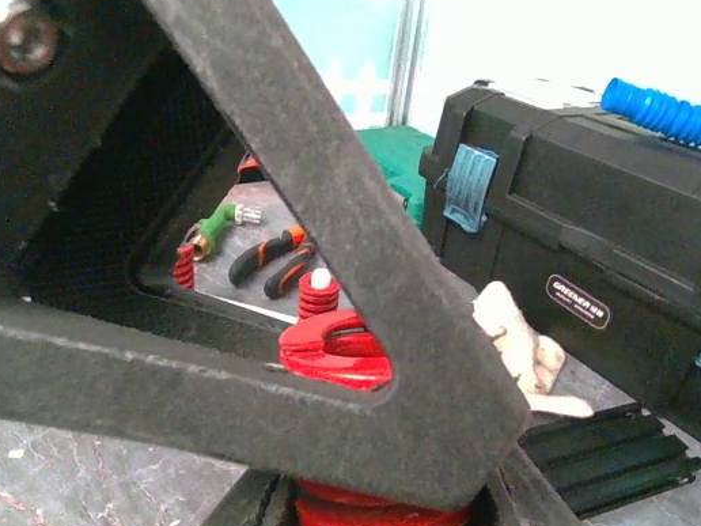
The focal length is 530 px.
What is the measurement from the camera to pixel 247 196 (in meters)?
0.65

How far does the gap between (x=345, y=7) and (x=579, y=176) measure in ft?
1.49

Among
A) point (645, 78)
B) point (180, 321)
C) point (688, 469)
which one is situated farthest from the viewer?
point (645, 78)

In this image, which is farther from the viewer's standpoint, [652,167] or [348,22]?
[348,22]

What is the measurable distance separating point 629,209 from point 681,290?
6.5cm

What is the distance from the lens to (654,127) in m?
0.38

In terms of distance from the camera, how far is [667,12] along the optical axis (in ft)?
1.65

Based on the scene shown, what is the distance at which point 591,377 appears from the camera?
1.357 ft

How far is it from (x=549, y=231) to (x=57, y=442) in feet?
1.21

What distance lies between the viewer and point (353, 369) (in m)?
0.07

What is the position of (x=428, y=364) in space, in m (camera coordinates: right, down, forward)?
(0.009, 0.012, 0.061)

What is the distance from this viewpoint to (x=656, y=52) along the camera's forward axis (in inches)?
20.36

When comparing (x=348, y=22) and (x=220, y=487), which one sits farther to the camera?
(x=348, y=22)

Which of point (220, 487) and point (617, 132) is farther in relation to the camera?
point (617, 132)

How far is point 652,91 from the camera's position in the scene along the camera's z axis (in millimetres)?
372

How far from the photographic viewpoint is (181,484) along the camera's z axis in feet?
0.97

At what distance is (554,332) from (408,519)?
0.41 m

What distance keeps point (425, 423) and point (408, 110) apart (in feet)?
2.63

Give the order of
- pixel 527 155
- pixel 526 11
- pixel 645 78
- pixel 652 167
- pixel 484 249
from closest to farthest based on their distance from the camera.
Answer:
1. pixel 652 167
2. pixel 527 155
3. pixel 484 249
4. pixel 645 78
5. pixel 526 11

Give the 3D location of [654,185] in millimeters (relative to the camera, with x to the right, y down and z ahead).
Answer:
(204, -52, 346)

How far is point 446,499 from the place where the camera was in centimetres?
6.5

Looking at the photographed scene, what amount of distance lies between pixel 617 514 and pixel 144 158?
336mm

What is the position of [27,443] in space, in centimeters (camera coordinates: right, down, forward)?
(-18.8, 10.5, 30.8)
